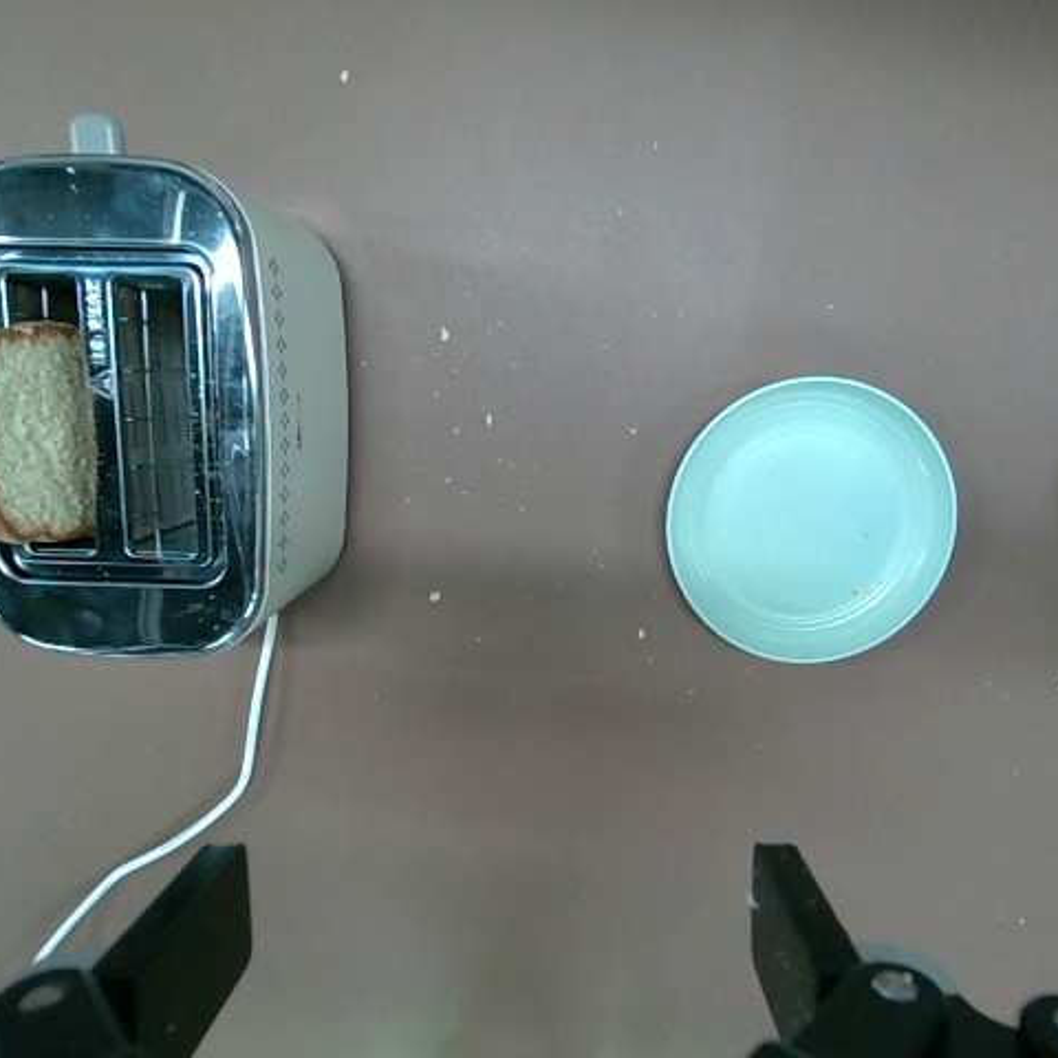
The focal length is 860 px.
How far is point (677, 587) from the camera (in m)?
0.61
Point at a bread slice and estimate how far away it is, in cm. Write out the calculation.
Pixel: (18, 417)
Edges: (9, 329), (30, 541)
Apparent size = sqrt((30 - 9)^2 + (541 - 329)^2) = 213 px
Real size ≈ 9.9 cm
Distance = focal length * real size / apparent size = 860 * 9.9 / 213 = 40.0 cm
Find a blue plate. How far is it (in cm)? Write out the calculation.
Pixel: (812, 497)
Edges: (666, 520), (955, 520)
Apparent size = 955 - 666 = 289 px
Real size ≈ 19.8 cm
Distance = focal length * real size / apparent size = 860 * 19.8 / 289 = 58.9 cm
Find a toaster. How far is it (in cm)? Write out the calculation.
Pixel: (201, 298)
Edges: (138, 157), (160, 652)
Apparent size = sqrt((160 - 138)^2 + (652 - 157)^2) = 495 px
Real size ≈ 24.1 cm
Distance = focal length * real size / apparent size = 860 * 24.1 / 495 = 41.9 cm
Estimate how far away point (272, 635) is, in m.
0.62
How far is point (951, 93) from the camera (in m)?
0.55
